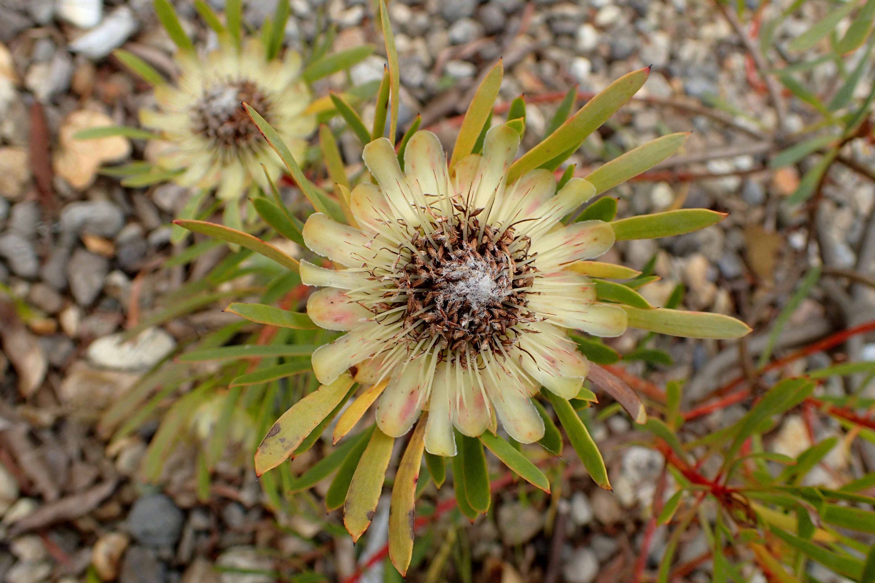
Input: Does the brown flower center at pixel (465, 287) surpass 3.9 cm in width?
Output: no
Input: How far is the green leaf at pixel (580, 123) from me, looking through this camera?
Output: About 9.6 cm.
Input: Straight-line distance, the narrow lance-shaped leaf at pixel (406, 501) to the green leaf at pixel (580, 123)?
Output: roughly 5.8 cm
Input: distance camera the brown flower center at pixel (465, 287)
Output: About 10.4 cm.
